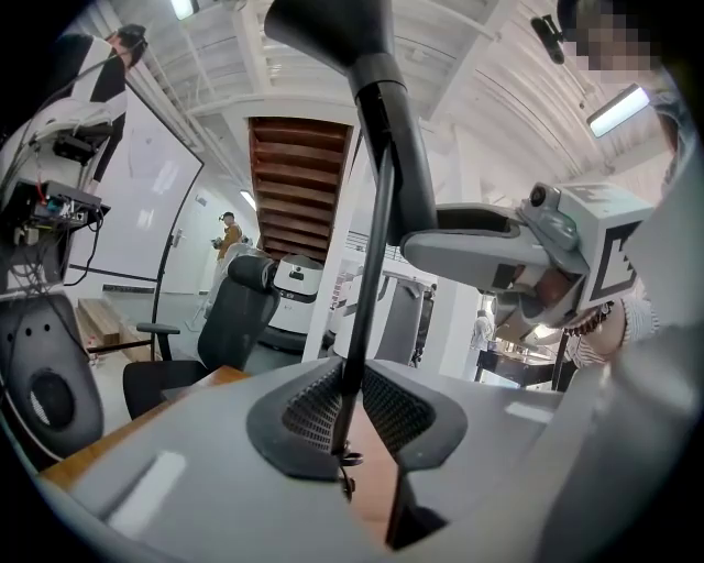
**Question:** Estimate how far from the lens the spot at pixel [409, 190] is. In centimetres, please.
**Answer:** about 11.4 centimetres

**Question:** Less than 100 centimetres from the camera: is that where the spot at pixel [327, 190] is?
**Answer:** no

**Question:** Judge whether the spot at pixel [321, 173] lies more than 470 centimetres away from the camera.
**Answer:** no

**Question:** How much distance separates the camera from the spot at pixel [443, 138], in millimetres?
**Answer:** about 1208 millimetres

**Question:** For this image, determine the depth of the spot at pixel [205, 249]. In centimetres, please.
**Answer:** about 288.7 centimetres

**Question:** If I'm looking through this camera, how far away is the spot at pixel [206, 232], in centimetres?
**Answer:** about 279.8 centimetres

